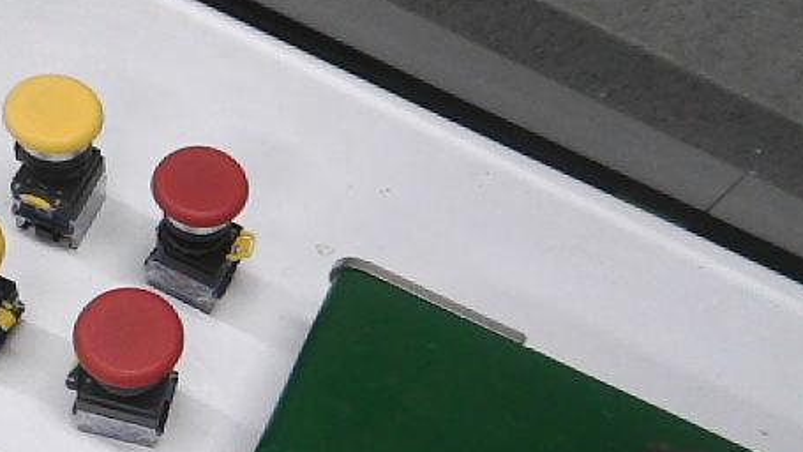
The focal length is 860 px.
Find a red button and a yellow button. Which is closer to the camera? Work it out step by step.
Red button: at (127, 332), depth ≈ 30.3 cm
Yellow button: at (53, 115), depth ≈ 34.0 cm
Compare the depths: 30.3 < 34.0
Closer to the camera: red button
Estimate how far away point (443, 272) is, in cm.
43.4
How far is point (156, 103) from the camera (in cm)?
44.7
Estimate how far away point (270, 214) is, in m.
0.43
